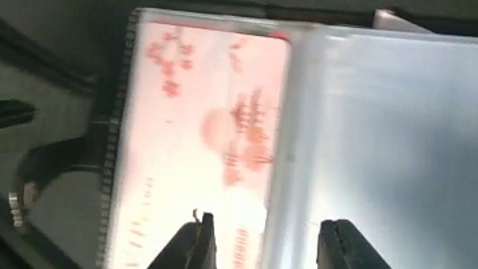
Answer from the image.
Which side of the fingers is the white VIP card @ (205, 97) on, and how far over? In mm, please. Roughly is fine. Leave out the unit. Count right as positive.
-18
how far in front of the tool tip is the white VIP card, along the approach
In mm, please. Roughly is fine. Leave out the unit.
65
